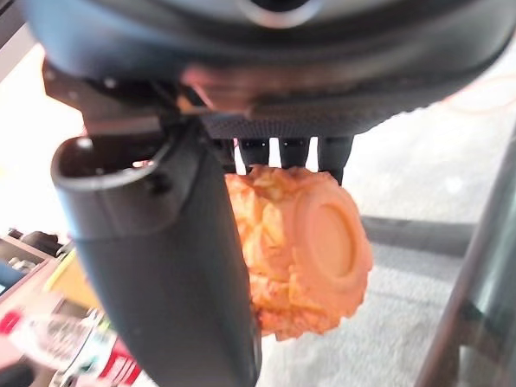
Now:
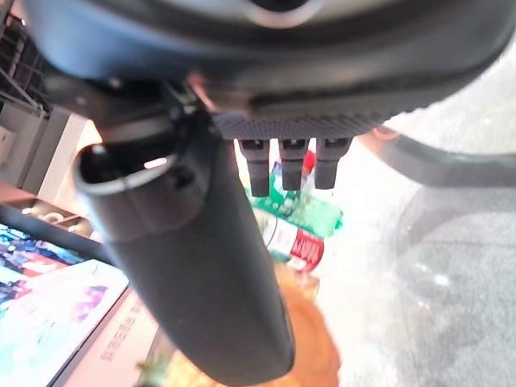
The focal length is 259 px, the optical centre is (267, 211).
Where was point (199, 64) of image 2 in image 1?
on the gripper
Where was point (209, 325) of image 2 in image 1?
on the gripper
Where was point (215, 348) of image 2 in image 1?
on the gripper
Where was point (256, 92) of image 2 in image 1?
on the gripper
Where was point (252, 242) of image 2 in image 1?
on the gripper
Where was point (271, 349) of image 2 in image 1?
on the gripper
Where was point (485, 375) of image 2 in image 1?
out of view
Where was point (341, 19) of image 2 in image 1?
on the gripper
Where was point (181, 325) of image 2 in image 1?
on the gripper
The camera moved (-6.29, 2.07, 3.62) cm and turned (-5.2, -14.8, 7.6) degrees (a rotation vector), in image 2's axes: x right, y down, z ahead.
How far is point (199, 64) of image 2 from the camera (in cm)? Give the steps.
Same point in image 1: it moves with the camera, so can't triangulate
Depth ≈ 4.4 cm
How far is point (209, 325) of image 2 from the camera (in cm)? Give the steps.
Same point in image 1: it moves with the camera, so can't triangulate
Depth ≈ 6.6 cm
